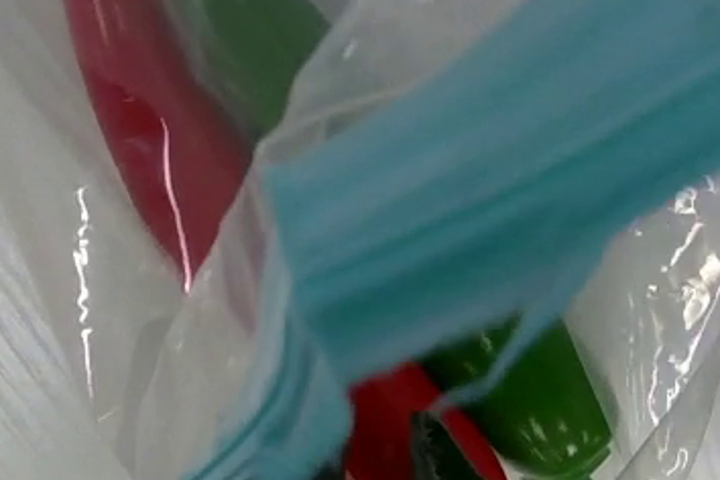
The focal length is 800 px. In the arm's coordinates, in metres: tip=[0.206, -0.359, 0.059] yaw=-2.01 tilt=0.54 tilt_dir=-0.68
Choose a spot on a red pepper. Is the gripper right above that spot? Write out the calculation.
Red pepper: at (180, 155)
Spot straight below the gripper: (362, 394)
Error right in the image ≈ -0.035 m
Error up in the image ≈ 0.048 m
Image right, in the arm's axes = (cos(yaw), sin(yaw)) = (cos(-2.01), sin(-2.01)) = (-0.425, -0.905)
Image up, in the arm's axes = (-sin(yaw), cos(yaw)) = (0.905, -0.425)
Move = error right × image right + error up × image up = -0.035 × (-0.425, -0.905) + 0.048 × (0.905, -0.425) = (0.058, 0.011) m
New position = tip + move = (0.206, -0.359) + (0.058, 0.011) = (0.264, -0.348) m
Distance to move = √(0.058² + 0.011²) = 0.059 m
Lined up (within 0.02 m)? 0.059 ≥ 0.02, so no
